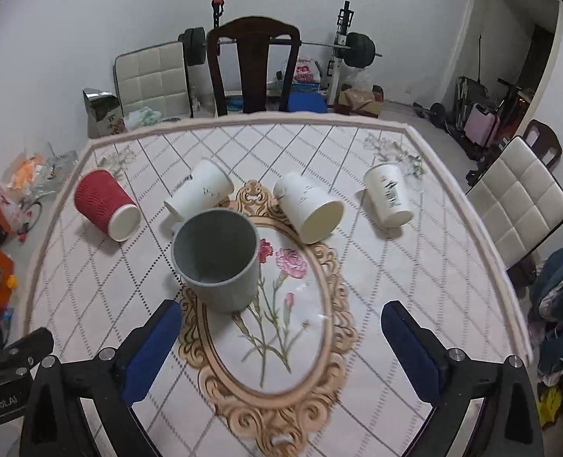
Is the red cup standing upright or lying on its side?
Lying on its side

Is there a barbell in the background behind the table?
Yes, there is a barbell behind the table.

Kindly provide the distance between pixel (432, 122) and the point near (218, 258).
123.6 inches.

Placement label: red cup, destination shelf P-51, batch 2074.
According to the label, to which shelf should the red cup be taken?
Shelf P-51

What depth would a depth sensor at the camera report for the point near (218, 258)?
11.2 inches.

What is the distance between the camera and the red ribbed paper cup near (105, 210)?
11.2 inches.

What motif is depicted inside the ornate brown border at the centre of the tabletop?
Pink flowers on green stems

